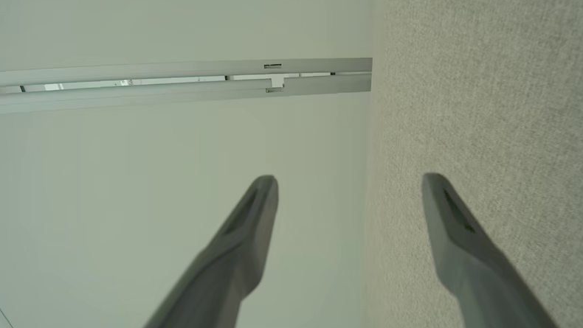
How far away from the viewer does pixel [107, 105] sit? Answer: About 29.2 in from the camera.
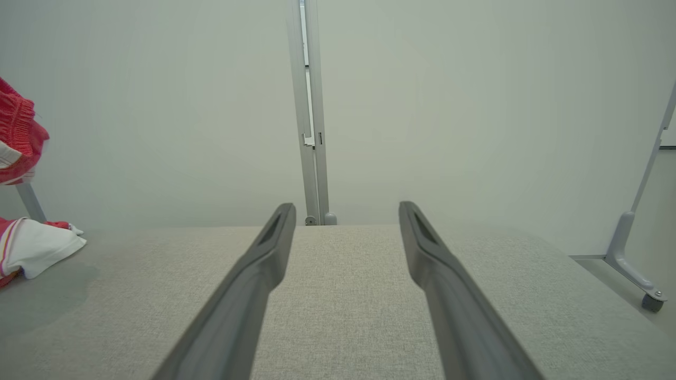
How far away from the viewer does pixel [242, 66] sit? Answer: About 27.5 in from the camera.
